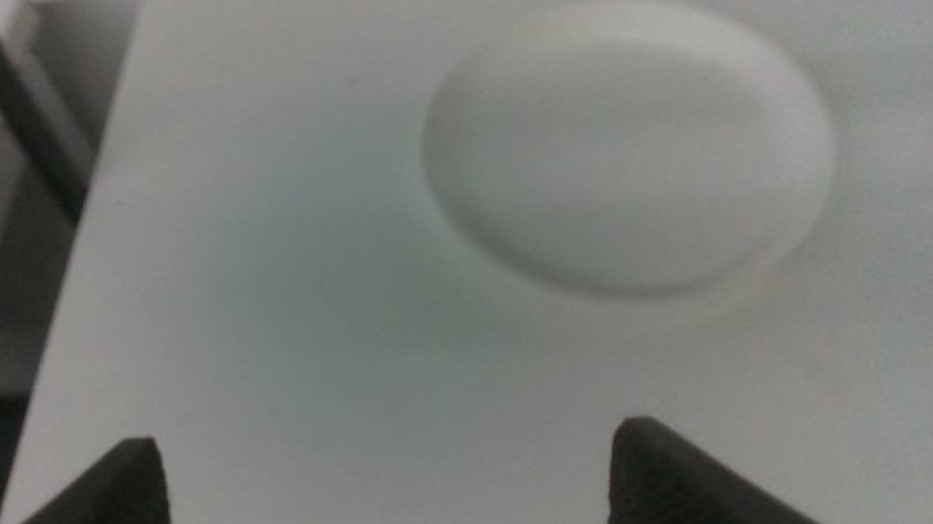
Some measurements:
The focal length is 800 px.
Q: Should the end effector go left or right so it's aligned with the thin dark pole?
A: left
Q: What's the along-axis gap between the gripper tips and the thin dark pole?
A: about 11.4 inches
